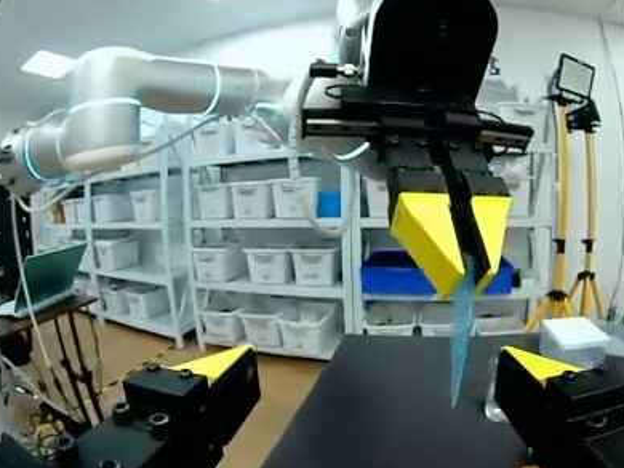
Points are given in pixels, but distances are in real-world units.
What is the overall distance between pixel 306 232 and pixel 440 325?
1170mm

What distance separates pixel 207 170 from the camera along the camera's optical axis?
2.667 m

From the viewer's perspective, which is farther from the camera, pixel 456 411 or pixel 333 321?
pixel 333 321

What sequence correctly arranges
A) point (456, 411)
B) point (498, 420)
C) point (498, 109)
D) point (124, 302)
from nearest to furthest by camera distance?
point (498, 420)
point (456, 411)
point (498, 109)
point (124, 302)

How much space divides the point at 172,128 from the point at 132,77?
7.082 feet

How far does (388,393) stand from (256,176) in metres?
2.285

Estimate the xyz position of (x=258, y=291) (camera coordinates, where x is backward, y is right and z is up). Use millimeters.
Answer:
(-2149, -353, -366)

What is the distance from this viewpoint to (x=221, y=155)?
2179mm

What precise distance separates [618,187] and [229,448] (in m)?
3.002

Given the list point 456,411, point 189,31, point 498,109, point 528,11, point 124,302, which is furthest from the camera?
point 124,302

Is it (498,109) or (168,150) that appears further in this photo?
(168,150)

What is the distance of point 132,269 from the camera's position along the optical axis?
9.233 ft

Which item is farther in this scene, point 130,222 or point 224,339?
point 130,222

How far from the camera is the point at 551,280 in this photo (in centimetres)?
153.9

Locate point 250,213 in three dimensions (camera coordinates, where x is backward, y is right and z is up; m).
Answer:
(-2.147, -0.398, 0.132)

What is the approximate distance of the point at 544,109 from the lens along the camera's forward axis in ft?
4.784

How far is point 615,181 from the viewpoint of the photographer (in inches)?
67.79

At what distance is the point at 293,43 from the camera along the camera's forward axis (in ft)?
8.140

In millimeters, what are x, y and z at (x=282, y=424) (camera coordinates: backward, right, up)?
(-1493, -187, -938)

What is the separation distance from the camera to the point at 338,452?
1.189ft

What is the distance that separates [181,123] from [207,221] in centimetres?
80.5

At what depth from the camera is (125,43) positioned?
256.1 cm

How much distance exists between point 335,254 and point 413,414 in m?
1.622
